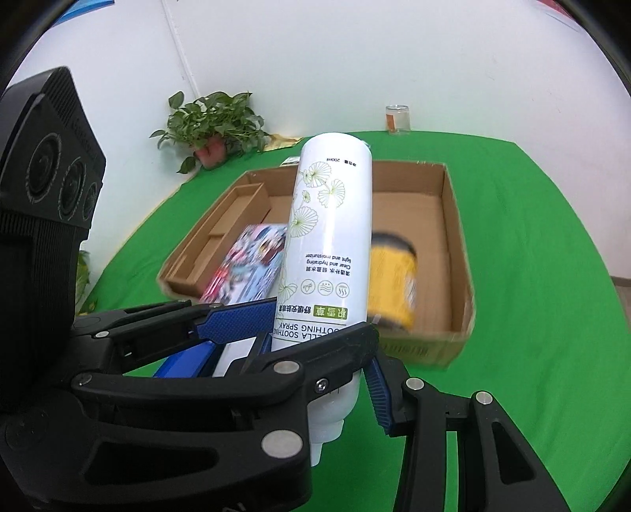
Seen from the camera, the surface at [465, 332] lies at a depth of 20.3 centimeters.
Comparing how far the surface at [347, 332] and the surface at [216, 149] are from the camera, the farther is the surface at [216, 149].
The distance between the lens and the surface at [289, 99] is 84.0 centimeters.
